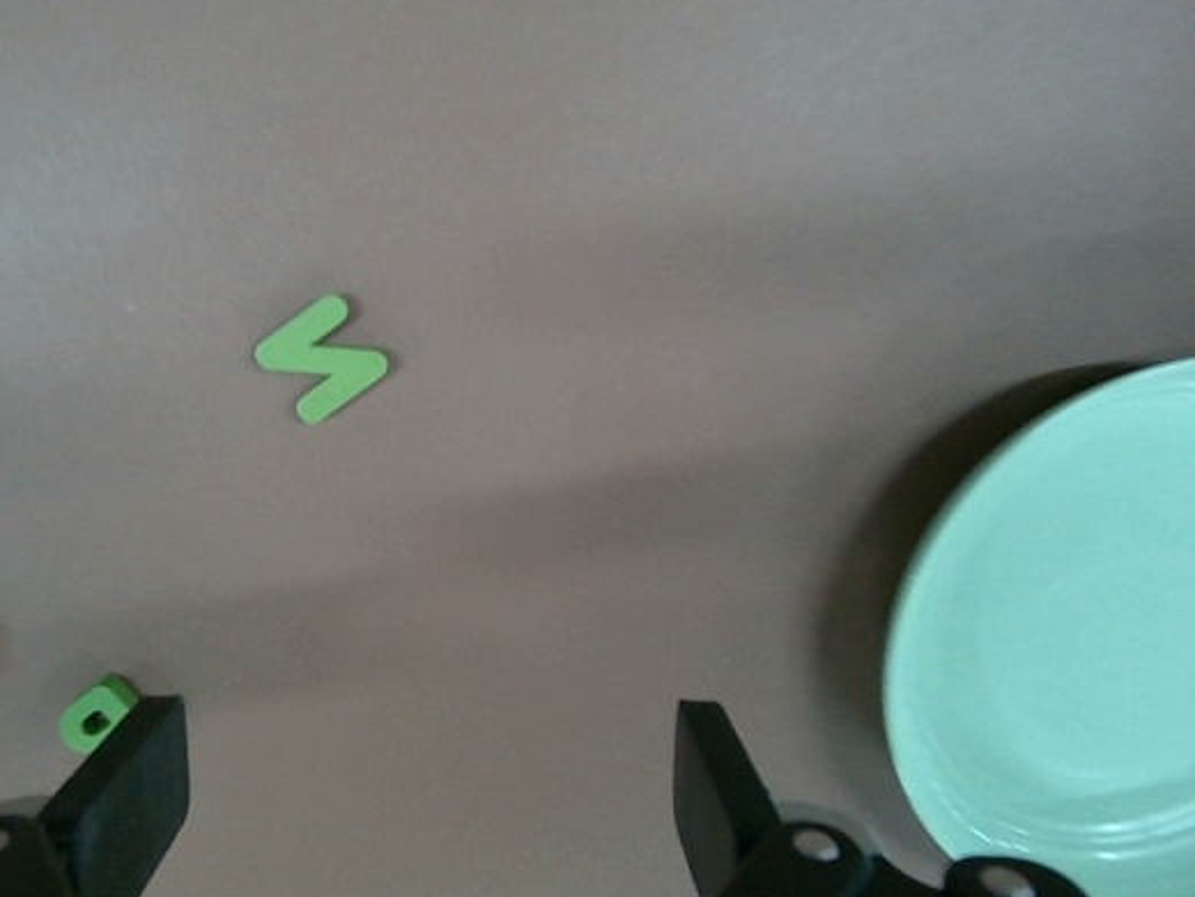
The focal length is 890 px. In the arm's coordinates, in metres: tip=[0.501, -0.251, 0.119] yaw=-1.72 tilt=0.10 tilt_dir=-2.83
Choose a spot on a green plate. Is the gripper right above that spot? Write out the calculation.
Green plate: at (1076, 638)
Going straight down, the gripper lands at: (435, 537)
Gap right in the picture ~ 0.221 m
Gap up in the picture ~ -0.044 m
Picture right, in the arm's axes = (cos(yaw), sin(yaw)) = (cos(-1.72), sin(-1.72)) = (-0.149, -0.989)
Picture up, in the arm's axes = (-sin(yaw), cos(yaw)) = (0.989, -0.149)
Move = gap right * picture right + gap up * picture up = 0.221 * (-0.149, -0.989) + (-0.044) * (0.989, -0.149) = (-0.076, -0.212) m
New position = tip + move = (0.501, -0.251) + (-0.076, -0.212) = (0.425, -0.463) m
Length of the move = sqrt((-0.076)**2 + (-0.212)**2) = 0.225 m
Lined up (within 0.02 m)? 0.225 >= 0.02, so no
